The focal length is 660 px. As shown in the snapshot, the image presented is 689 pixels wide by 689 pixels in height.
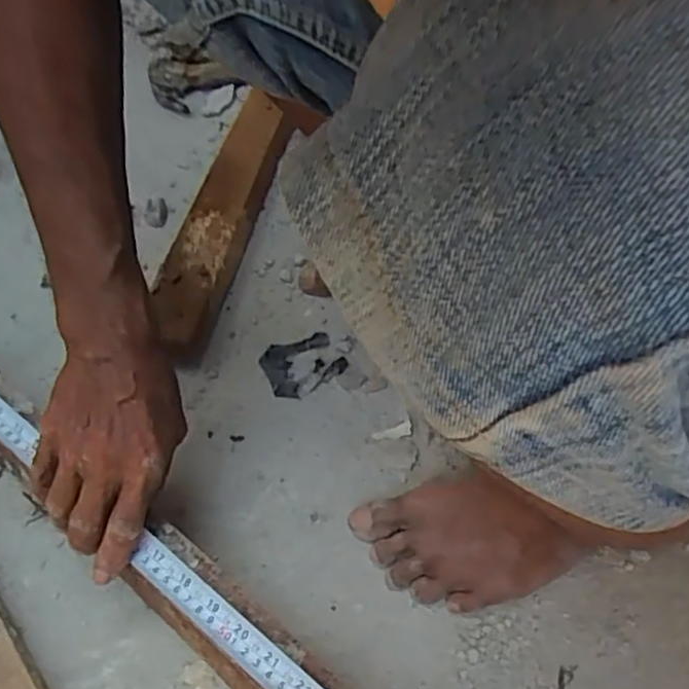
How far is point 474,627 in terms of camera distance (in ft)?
1.438

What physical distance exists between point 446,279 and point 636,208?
1.49 inches

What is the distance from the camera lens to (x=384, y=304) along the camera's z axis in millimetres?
158

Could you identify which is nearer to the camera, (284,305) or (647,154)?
(647,154)

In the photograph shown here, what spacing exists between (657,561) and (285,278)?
423 millimetres

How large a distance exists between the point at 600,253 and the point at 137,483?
34.0cm

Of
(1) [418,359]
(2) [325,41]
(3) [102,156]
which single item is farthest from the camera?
(3) [102,156]

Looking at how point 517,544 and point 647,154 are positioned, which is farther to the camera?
point 517,544

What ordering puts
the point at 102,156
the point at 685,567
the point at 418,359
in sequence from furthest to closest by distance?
the point at 685,567 → the point at 102,156 → the point at 418,359

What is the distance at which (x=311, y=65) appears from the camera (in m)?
0.349

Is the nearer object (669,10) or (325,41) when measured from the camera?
(669,10)

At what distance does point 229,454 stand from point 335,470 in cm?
9.0

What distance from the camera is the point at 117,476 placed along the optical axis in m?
0.397

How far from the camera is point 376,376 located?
594mm

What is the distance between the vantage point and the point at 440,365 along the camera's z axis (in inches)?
6.12

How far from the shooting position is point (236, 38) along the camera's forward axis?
35.1 cm

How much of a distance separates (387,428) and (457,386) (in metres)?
0.404

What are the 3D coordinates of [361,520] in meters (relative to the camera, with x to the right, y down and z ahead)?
(0.013, 0.138, 0.488)

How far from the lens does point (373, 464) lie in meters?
0.536

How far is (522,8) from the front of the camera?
0.440 ft

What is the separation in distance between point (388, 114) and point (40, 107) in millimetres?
284

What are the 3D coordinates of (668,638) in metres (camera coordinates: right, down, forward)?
(0.230, 0.210, 0.439)

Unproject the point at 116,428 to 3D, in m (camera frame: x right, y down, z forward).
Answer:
(-0.138, 0.054, 0.397)
